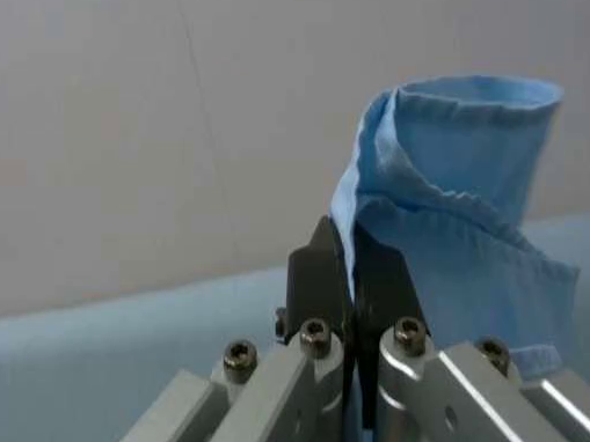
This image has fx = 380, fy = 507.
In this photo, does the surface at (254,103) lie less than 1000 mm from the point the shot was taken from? yes
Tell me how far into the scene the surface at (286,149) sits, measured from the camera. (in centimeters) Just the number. 57
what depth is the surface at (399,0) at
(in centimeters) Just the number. 47
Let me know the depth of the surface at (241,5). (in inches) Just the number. 22
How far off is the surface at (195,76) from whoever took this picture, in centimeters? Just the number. 60
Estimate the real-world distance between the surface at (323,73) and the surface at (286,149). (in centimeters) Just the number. 10
